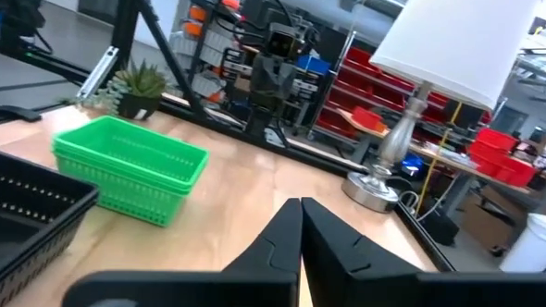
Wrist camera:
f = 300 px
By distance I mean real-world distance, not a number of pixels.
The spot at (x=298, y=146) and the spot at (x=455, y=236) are 2995 millimeters apart.
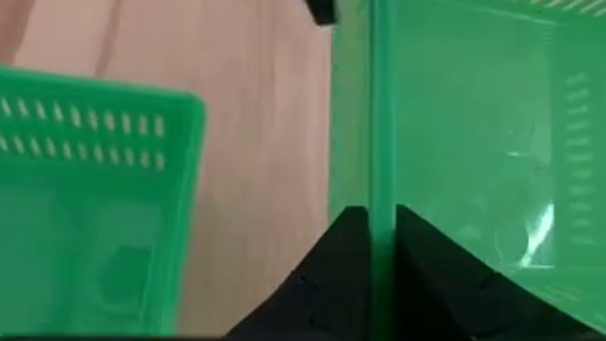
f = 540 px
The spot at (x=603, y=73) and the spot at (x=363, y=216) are 154 millimeters apart.
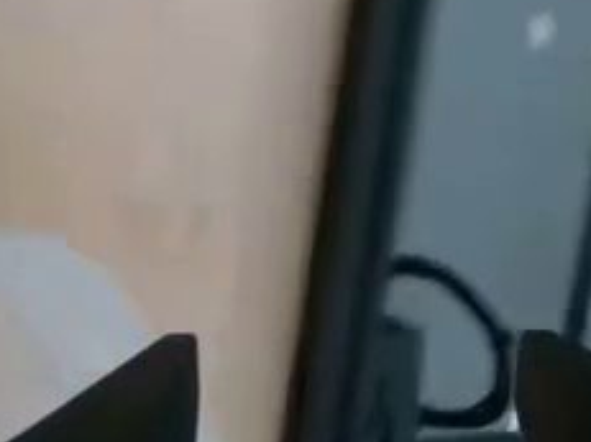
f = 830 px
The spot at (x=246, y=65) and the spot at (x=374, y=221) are 60 millimeters apart.
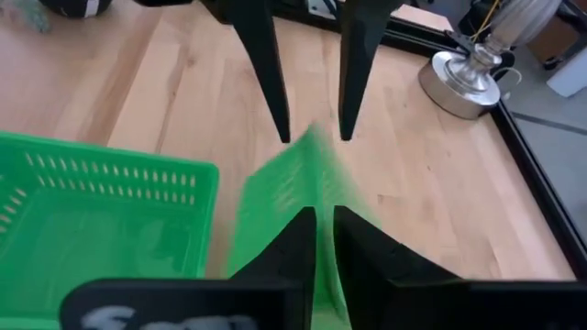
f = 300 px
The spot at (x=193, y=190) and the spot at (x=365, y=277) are 197 millimeters apart.
